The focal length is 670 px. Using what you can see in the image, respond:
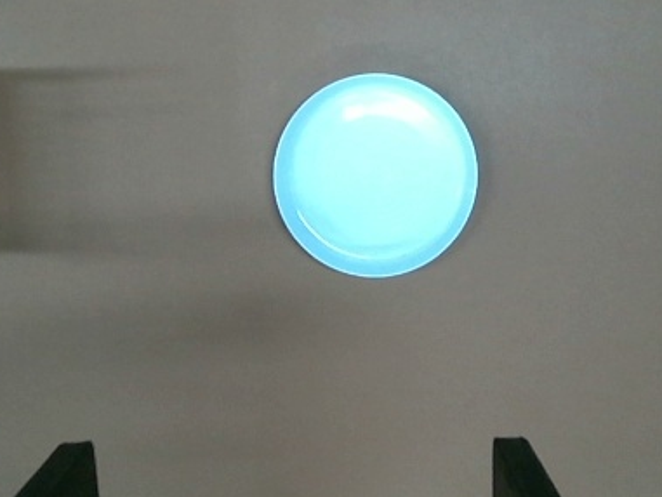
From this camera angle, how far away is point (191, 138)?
615mm

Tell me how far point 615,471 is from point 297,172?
420mm

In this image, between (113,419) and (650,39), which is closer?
(650,39)

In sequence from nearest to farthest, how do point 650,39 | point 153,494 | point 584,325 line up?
point 650,39
point 584,325
point 153,494

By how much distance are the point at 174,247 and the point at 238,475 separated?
0.233m

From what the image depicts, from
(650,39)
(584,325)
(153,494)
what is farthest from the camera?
(153,494)

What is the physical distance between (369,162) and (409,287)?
0.123m

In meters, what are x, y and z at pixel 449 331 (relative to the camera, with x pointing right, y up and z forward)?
(0.111, -0.077, 0.638)

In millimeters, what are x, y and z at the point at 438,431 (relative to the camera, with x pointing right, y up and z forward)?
(104, -176, 656)

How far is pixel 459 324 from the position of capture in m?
0.636

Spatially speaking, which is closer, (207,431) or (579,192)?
(579,192)

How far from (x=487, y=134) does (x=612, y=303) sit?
0.197 metres

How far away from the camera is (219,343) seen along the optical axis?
2.129 ft

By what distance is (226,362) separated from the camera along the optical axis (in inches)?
25.67

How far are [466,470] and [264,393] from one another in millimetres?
209

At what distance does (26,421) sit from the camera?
67.1 cm

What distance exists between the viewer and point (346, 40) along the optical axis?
0.594 meters

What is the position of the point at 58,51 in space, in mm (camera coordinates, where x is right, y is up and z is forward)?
(-249, 180, 605)

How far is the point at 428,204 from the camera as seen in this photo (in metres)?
0.615

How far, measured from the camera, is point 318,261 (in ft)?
2.070

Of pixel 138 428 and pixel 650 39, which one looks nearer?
pixel 650 39

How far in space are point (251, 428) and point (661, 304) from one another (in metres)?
0.406

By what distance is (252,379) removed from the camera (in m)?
0.654
